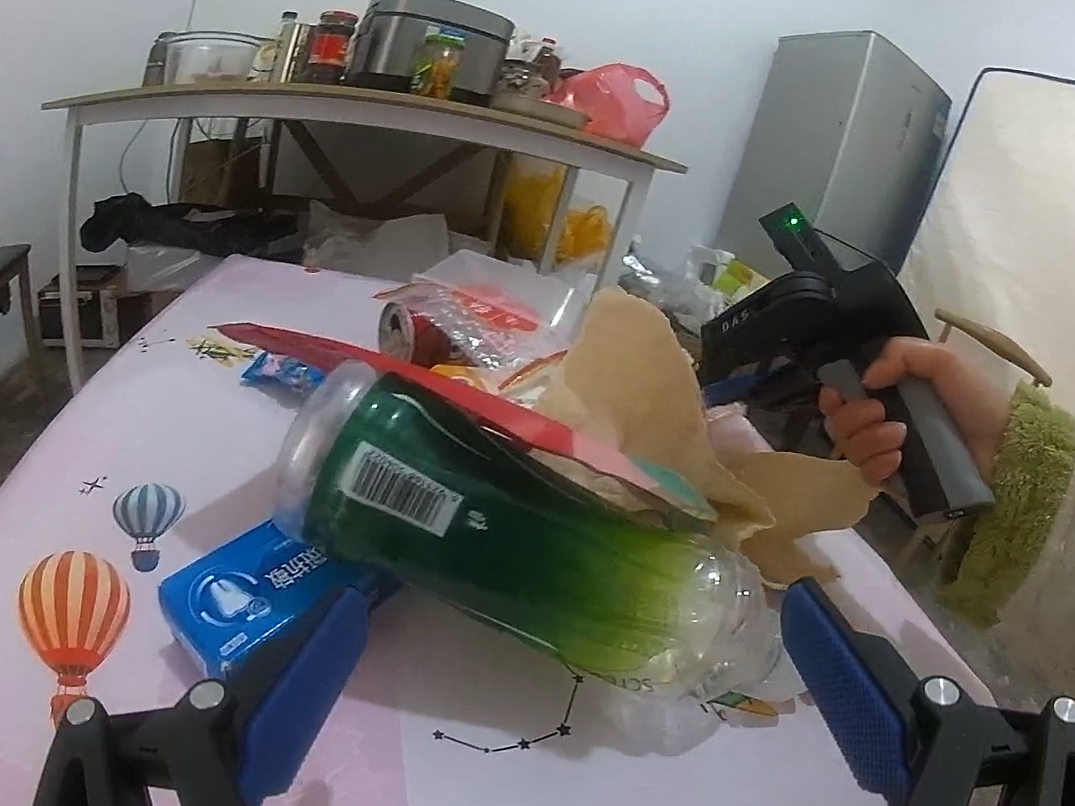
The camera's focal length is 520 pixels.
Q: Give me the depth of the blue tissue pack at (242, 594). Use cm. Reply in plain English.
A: In this image, the depth of the blue tissue pack at (242, 594) is roughly 14.7 cm.
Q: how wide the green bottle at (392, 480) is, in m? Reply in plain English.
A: The estimated width of the green bottle at (392, 480) is 0.055 m.
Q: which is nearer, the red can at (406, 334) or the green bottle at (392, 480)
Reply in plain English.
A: When the red can at (406, 334) and the green bottle at (392, 480) are compared by distance to the camera, the closer is the green bottle.
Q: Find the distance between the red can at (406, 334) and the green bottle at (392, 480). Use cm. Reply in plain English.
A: Taking depth into account, the red can at (406, 334) and the green bottle at (392, 480) are 24.5 cm apart.
